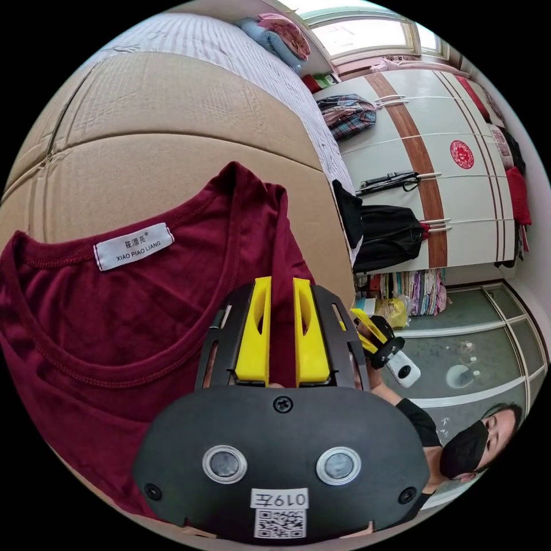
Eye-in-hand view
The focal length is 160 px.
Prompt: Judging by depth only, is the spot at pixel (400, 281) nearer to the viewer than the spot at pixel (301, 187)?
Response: nope

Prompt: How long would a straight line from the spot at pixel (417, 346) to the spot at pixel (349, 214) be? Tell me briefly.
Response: Roughly 274 centimetres.

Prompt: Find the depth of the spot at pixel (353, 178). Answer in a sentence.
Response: It's roughly 233 centimetres from the lens.

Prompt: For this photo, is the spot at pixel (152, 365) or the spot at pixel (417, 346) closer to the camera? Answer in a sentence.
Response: The spot at pixel (152, 365) is in front.

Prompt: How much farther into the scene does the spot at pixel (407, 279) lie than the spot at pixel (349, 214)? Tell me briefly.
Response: Approximately 143 centimetres.

